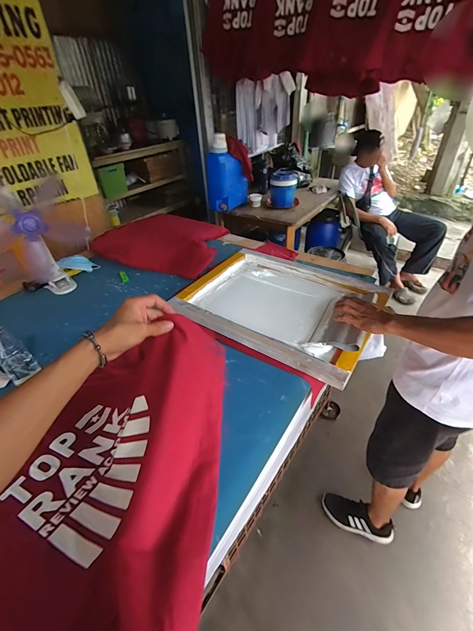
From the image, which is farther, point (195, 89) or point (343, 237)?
point (343, 237)

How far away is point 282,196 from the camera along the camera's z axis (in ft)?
6.914

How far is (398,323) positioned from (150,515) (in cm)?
59.7

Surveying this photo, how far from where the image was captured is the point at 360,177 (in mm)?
2265

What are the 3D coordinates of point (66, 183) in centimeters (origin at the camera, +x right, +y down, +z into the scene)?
(-77.3, -59.7, 132.5)

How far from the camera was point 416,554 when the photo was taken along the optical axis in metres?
1.112

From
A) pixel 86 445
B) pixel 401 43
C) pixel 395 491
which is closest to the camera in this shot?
pixel 86 445

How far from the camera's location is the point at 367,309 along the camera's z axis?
73.1 cm

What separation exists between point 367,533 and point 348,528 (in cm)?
6.9

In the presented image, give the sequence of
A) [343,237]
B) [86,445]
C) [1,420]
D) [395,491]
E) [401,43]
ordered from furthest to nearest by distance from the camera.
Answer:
1. [343,237]
2. [401,43]
3. [395,491]
4. [86,445]
5. [1,420]

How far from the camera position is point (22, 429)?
0.322m

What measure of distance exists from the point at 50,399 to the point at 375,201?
253.9 cm

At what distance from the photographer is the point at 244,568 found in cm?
111.6

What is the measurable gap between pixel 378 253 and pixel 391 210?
1.378 feet

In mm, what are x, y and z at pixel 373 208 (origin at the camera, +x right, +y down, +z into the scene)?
(1075, -836, 2288)

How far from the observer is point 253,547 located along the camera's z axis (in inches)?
45.51

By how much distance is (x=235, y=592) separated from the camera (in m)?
1.071

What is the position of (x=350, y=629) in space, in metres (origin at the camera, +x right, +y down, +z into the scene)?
(0.377, 1.039, 0.966)

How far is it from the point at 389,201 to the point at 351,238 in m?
0.375

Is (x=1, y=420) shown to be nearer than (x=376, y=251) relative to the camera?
Yes

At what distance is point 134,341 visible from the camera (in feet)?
1.407

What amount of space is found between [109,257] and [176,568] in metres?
1.174

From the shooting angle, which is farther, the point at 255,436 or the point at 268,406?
the point at 268,406
